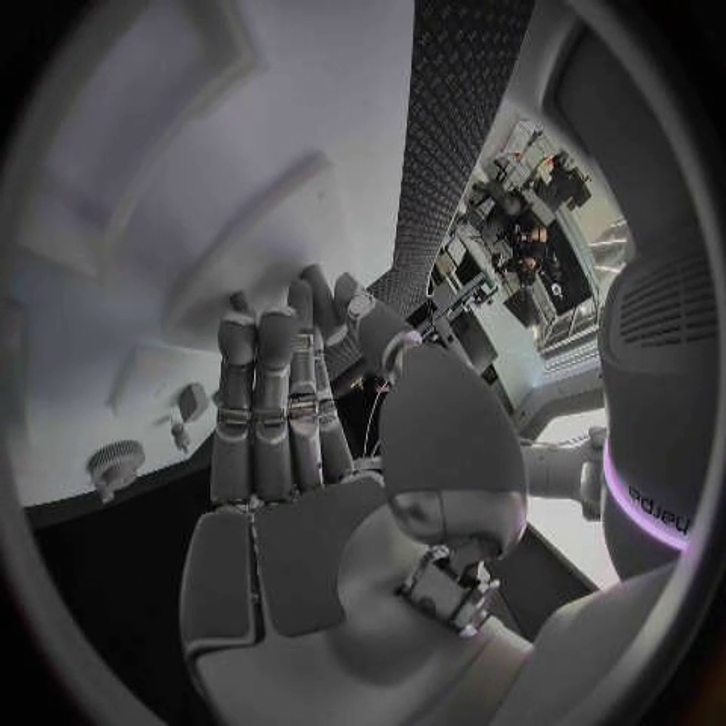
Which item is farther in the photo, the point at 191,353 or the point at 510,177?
the point at 510,177

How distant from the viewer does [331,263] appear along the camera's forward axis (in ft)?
0.485

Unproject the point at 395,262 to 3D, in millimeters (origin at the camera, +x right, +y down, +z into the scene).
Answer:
(47, -99, 239)

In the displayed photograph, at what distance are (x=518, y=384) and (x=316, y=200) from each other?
3.987m

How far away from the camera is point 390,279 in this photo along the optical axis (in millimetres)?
274

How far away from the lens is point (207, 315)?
9.6cm

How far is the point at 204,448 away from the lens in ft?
0.953

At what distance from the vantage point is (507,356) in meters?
2.882

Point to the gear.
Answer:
(111, 463)

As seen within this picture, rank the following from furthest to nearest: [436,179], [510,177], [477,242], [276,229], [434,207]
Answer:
1. [477,242]
2. [510,177]
3. [434,207]
4. [436,179]
5. [276,229]

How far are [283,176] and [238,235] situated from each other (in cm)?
2.9

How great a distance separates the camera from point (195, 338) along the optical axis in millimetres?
101

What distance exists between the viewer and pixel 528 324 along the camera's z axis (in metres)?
2.341

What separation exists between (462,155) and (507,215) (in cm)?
250.8

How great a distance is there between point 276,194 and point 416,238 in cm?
19.1

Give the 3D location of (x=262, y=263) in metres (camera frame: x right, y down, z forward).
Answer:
(-0.052, -0.043, 0.099)

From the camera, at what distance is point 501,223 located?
1.750 meters

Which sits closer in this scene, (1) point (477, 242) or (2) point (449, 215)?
(2) point (449, 215)
